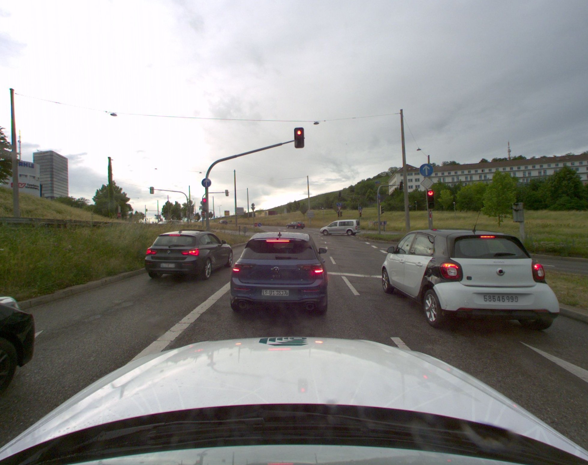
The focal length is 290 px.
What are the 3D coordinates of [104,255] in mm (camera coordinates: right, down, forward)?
(-5900, 689, 8739)

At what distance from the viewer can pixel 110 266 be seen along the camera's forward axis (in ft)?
27.5

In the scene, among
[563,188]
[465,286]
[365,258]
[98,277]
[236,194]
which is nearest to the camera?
[465,286]

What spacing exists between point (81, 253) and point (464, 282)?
9.29 metres

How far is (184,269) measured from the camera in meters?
7.81

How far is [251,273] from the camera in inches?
188

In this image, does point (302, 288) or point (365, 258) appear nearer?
point (302, 288)

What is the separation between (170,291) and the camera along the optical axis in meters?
7.73

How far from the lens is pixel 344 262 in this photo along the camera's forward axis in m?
13.1

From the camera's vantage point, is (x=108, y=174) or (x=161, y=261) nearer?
(x=161, y=261)

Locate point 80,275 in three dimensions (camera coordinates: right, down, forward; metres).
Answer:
(-5.47, 1.09, 7.15)

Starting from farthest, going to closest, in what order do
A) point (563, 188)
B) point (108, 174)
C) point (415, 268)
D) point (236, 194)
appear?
point (563, 188), point (236, 194), point (108, 174), point (415, 268)

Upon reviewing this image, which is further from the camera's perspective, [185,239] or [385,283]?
[185,239]

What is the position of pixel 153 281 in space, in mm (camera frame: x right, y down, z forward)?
(-4011, 1368, 8102)

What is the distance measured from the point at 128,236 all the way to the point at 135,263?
1.56 metres

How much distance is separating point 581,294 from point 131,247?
40.6 feet

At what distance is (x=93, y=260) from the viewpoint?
7.77 m

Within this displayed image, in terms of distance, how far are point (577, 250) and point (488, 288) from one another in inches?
643

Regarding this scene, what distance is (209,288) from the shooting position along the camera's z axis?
727 centimetres

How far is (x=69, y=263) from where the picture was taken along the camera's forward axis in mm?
7071

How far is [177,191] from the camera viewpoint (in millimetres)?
41151

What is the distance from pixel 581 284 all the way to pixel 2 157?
53.5m

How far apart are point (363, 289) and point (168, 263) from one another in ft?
17.2
